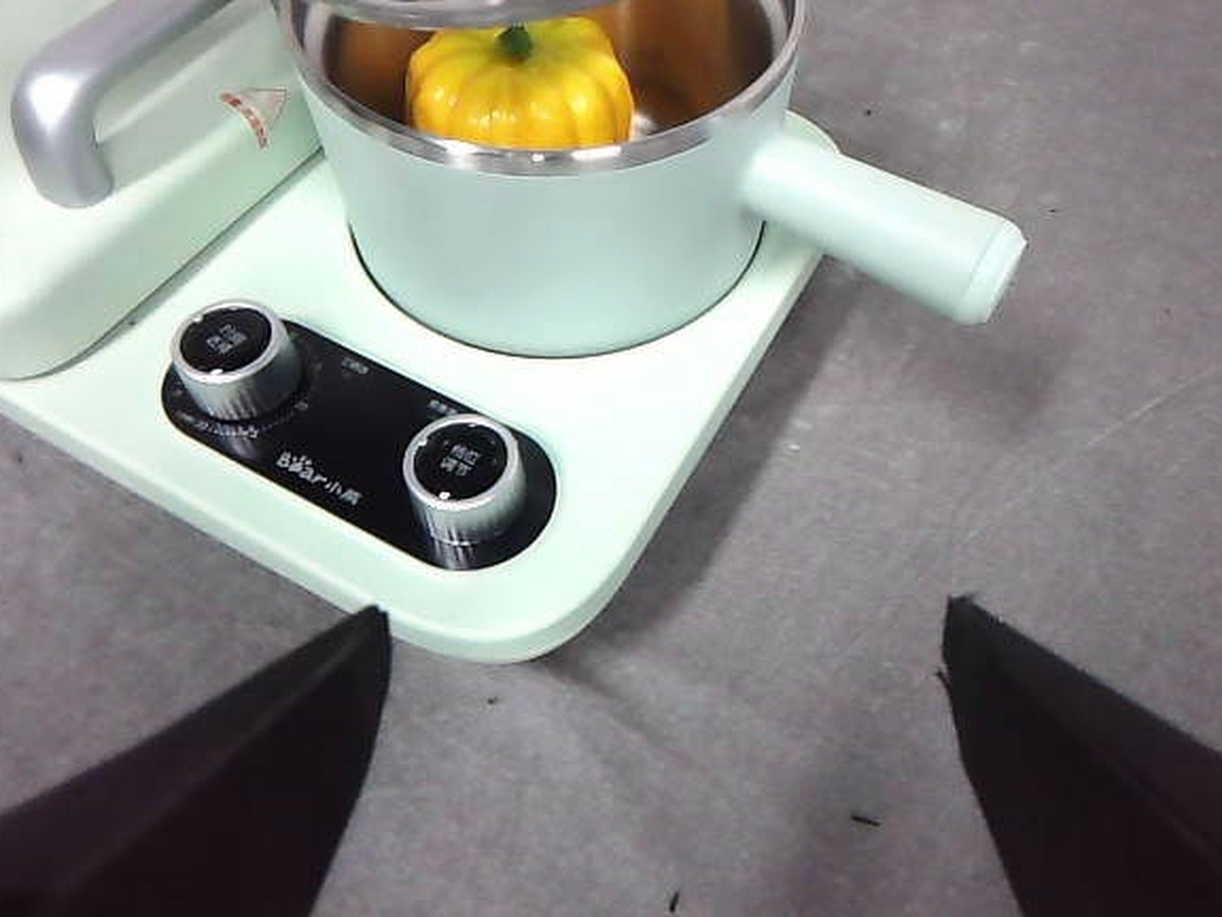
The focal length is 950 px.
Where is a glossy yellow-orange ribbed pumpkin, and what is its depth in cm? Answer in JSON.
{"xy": [522, 88], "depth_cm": 32.2}
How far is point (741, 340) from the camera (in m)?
0.327
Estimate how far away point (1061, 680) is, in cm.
9.8
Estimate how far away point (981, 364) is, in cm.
39.6
